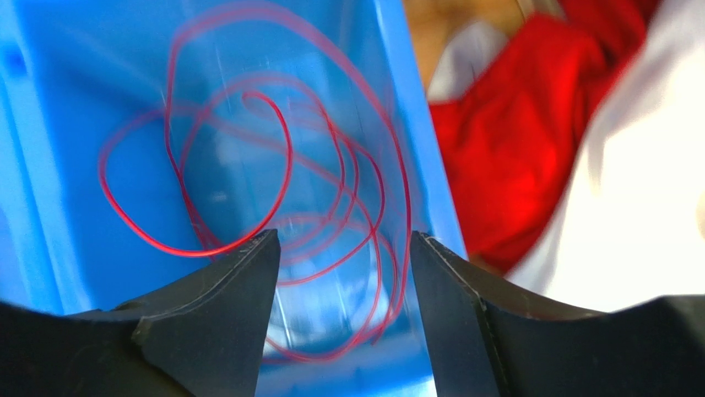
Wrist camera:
sideways alignment to the blue bin seen at (49, 207) ... 112 mm to the left
